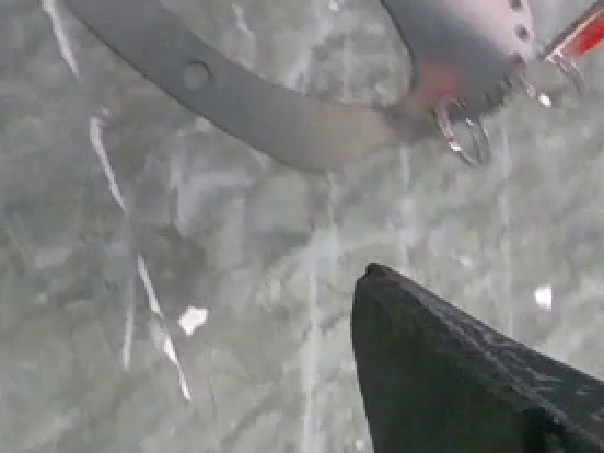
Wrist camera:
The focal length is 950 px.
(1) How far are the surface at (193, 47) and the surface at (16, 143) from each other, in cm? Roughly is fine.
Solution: 6 centimeters
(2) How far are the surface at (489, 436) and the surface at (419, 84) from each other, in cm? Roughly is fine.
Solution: 21 centimeters
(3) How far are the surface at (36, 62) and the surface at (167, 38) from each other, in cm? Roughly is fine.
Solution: 4 centimeters
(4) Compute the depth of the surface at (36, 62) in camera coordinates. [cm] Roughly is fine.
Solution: Depth: 26 centimeters.
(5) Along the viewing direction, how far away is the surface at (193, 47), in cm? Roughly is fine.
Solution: Approximately 27 centimeters.
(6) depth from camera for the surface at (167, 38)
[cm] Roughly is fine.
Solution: 27 centimeters.
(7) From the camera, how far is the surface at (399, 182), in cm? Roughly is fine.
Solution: It's roughly 30 centimeters from the lens.
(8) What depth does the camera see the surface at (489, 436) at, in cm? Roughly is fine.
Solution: Estimated at 10 centimeters.
